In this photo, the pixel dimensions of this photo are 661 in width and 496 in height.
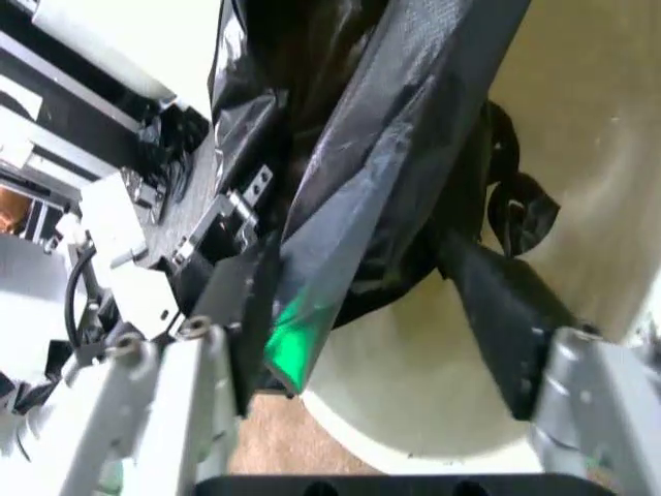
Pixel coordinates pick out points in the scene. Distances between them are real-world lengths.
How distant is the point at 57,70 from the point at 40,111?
109 mm

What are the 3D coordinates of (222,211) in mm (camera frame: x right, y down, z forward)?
(-72, -20, 229)

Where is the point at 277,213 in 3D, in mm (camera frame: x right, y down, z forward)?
(-37, -20, 250)

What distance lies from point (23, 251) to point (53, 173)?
0.778 metres

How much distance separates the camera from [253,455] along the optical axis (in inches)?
26.76

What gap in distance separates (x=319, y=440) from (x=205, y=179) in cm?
82.3

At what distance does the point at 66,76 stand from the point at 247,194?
3.741 ft

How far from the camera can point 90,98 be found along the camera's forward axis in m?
1.071

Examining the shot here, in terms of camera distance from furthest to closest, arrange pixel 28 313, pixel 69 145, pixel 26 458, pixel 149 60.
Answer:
1. pixel 28 313
2. pixel 69 145
3. pixel 149 60
4. pixel 26 458

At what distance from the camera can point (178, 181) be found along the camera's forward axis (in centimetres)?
120.3

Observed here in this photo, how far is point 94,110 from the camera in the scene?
108.3cm

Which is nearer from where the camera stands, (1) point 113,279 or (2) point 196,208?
(1) point 113,279

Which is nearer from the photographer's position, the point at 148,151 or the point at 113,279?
the point at 113,279

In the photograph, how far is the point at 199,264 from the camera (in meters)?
0.207

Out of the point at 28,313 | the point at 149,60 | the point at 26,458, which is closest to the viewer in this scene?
the point at 26,458

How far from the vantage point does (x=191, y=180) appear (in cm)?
120.9

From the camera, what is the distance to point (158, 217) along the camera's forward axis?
1.251 meters

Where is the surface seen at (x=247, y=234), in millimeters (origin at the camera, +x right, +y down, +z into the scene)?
(-56, -8, 235)

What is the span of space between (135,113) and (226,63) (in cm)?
122.5

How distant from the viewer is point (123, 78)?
44.17 inches

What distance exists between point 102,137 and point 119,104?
0.132 m

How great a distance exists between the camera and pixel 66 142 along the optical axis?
1023 mm

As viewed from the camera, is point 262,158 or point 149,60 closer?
point 262,158
